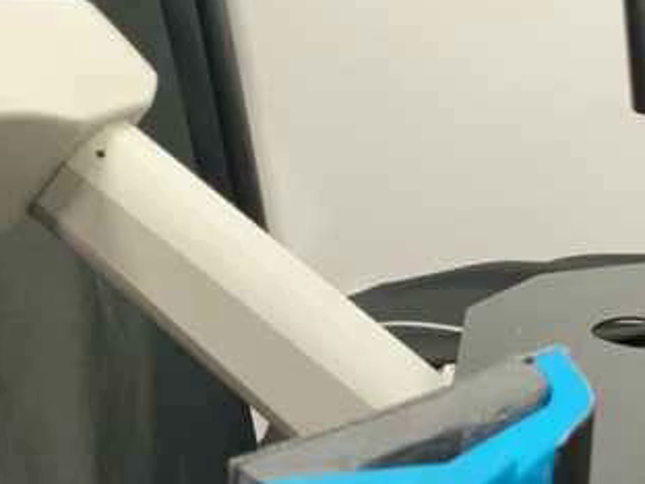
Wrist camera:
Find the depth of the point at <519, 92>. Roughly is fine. 99 centimeters
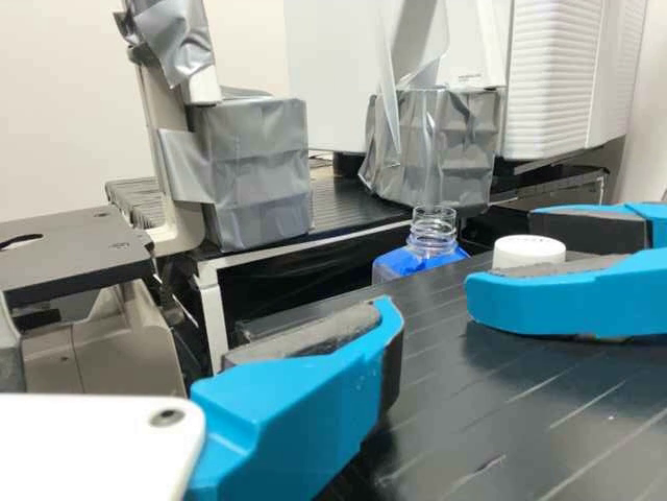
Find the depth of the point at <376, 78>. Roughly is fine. 56 centimeters
